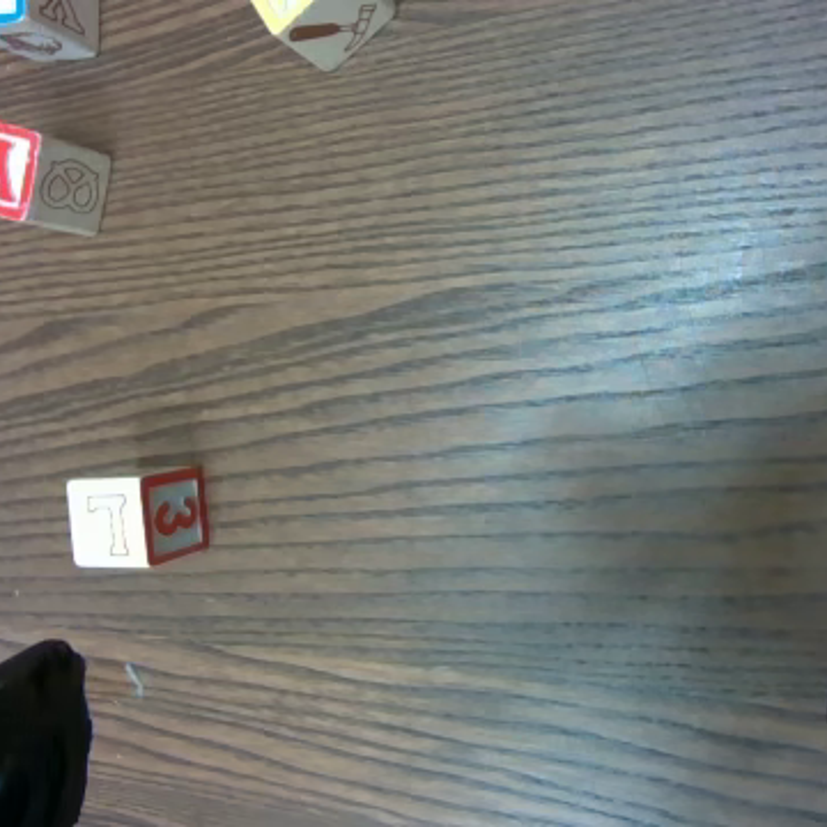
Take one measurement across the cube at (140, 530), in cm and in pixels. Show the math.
Actual size ≈ 2.9 cm
Opposite edges: (134, 475), (144, 567)
Size in pixels = sqrt((144 - 134)^2 + (567 - 475)^2) = 93 px
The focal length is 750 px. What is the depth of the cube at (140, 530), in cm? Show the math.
Depth = focal length * actual size / size in pixels = 750 * 2.9 / 93 = 23.4 cm
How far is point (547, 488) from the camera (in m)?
0.223
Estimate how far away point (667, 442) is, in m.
0.211
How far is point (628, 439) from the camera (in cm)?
21.4
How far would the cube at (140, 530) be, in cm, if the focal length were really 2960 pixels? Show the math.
Depth = focal length * actual size / size in pixels = 2960 * 2.9 / 93 = 92.3 cm
